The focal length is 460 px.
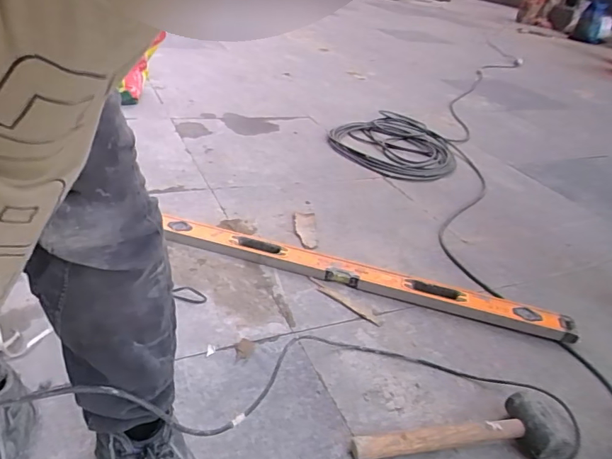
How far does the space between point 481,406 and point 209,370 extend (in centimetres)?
46.3

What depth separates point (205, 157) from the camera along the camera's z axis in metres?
1.573

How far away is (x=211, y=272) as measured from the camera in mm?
1003

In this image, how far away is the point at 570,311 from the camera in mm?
1021

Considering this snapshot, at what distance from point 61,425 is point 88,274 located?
0.418 metres

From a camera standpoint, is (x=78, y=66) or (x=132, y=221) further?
(x=132, y=221)

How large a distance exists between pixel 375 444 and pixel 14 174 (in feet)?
1.956

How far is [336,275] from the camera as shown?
1.042 meters

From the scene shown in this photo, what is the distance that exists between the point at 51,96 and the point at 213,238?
2.930ft

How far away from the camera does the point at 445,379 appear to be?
835mm

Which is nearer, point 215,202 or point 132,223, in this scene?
point 132,223

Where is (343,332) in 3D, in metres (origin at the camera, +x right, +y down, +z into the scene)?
(0.074, 0.204, 0.913)

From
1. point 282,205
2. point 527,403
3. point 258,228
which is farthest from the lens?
point 282,205

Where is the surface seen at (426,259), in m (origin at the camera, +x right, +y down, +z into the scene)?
(0.305, 0.076, 1.164)

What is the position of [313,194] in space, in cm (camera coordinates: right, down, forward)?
(2.4, -11.2, 146.8)

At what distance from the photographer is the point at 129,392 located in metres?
0.474

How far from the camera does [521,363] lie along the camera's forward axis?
0.901 meters

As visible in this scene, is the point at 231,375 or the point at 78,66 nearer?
the point at 78,66

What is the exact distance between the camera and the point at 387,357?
86.5 centimetres

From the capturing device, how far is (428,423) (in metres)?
0.722

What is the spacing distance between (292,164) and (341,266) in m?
0.682

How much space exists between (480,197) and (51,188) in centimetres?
154.8

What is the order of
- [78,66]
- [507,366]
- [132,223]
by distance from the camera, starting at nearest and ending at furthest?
[78,66] < [132,223] < [507,366]
